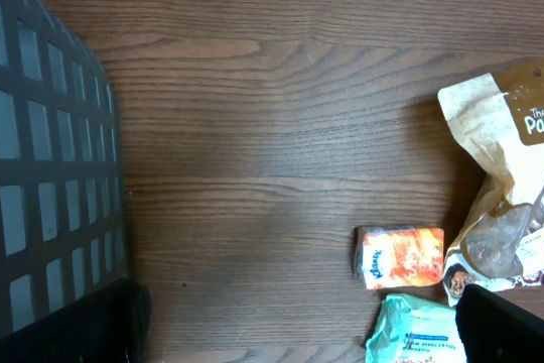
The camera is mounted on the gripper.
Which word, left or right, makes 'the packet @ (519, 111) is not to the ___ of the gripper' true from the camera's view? left
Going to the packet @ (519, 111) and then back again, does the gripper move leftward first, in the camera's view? no
